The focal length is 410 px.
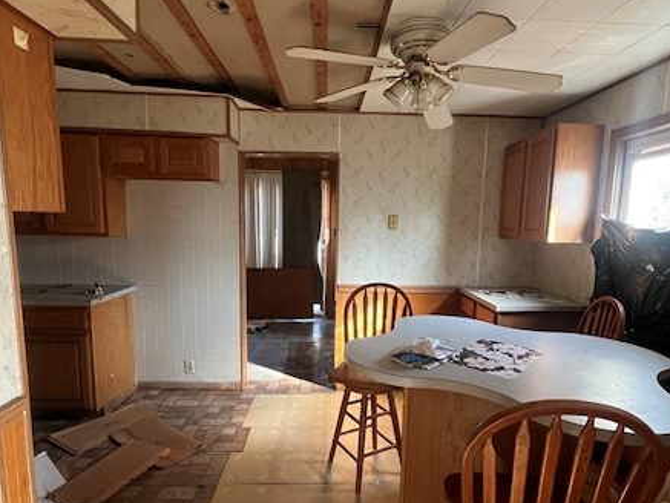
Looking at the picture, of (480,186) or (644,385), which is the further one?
(480,186)

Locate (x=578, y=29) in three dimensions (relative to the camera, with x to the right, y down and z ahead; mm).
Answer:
(1141, -1026, 1954)

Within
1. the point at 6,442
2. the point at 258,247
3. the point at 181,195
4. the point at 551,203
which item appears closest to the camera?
the point at 6,442

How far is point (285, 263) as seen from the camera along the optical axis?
20.5 feet

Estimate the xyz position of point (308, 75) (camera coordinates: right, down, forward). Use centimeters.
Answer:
(-17, -113, 273)

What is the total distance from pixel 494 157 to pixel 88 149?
10.6 feet

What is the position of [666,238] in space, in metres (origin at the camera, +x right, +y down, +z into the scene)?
(1.64, -0.06, 1.99)

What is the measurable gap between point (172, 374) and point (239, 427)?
1.00 metres

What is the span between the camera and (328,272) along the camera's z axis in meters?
6.40

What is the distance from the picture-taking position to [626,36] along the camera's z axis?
2.00 m

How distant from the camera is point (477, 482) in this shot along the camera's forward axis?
138 cm

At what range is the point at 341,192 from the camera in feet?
11.8

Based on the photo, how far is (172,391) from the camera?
3.44 meters

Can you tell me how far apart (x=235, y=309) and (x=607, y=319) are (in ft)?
8.72

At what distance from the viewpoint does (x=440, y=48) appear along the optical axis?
1.55 m

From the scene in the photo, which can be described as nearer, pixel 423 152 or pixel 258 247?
pixel 423 152

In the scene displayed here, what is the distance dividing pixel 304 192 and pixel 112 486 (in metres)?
4.80

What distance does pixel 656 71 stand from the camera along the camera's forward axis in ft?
7.56

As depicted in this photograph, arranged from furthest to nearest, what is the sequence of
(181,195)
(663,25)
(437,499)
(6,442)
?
(181,195) > (663,25) > (437,499) > (6,442)

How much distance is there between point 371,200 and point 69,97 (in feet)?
7.84

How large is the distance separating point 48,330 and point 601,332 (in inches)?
138

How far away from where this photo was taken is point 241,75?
2.94 m

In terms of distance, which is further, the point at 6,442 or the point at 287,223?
the point at 287,223
